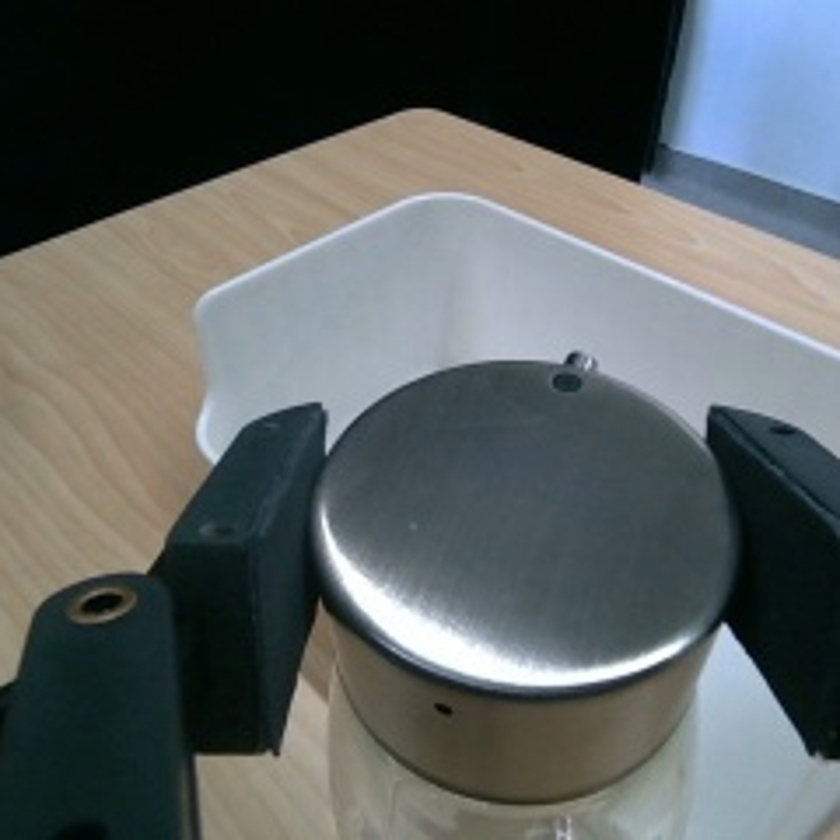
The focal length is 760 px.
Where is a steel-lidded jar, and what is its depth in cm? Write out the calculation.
Position in the image: (526, 526)
Opposite edges: (325, 608), (735, 554)
Apparent size = sqrt((735 - 325)^2 + (608 - 554)^2) = 414 px
Real size: about 3.9 cm
Depth = focal length * real size / apparent size = 760 * 3.9 / 414 = 7.2 cm
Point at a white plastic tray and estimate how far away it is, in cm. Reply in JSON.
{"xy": [446, 285], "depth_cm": 32.9}
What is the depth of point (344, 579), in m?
0.071
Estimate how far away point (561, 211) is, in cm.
49.0
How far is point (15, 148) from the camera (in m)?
1.059
